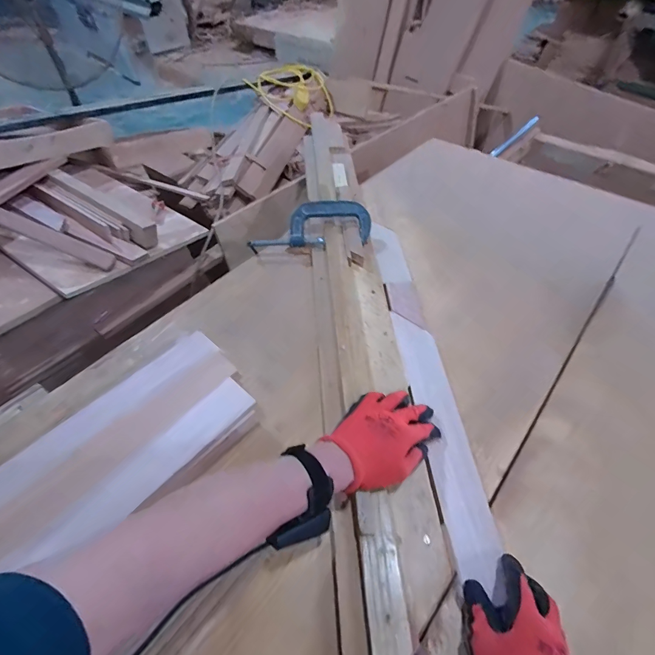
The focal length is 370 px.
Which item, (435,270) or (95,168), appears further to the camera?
(95,168)

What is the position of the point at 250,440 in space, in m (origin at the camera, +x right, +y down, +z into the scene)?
(-0.114, 0.165, 0.542)

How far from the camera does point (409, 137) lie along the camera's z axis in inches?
57.81

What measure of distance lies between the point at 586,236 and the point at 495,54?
1.905 metres

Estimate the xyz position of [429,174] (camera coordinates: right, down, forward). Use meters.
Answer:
(0.289, -0.434, 1.045)

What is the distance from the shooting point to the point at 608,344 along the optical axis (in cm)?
59.4

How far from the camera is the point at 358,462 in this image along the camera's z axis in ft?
1.386

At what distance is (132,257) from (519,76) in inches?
85.91

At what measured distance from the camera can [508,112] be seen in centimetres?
230.2

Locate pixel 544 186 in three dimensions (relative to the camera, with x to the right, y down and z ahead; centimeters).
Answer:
(59.0, -38.4, 100.5)

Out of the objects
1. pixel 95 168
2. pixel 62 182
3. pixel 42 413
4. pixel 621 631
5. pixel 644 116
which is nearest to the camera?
pixel 621 631

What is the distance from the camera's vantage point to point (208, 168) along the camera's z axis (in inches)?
54.69

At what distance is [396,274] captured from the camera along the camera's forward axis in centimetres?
75.3

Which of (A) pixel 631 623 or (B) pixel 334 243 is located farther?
(B) pixel 334 243

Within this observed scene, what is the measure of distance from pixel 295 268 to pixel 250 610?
22.60 inches

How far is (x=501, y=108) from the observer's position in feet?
7.146

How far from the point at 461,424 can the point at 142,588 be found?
0.431 m

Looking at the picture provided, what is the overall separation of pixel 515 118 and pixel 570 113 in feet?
2.037

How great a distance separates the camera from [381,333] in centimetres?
64.8

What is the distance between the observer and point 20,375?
905 millimetres

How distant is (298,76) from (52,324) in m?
1.596

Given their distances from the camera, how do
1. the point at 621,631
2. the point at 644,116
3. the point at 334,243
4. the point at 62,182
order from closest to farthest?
the point at 621,631 < the point at 334,243 < the point at 62,182 < the point at 644,116

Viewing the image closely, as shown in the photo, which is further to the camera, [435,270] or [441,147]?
[441,147]
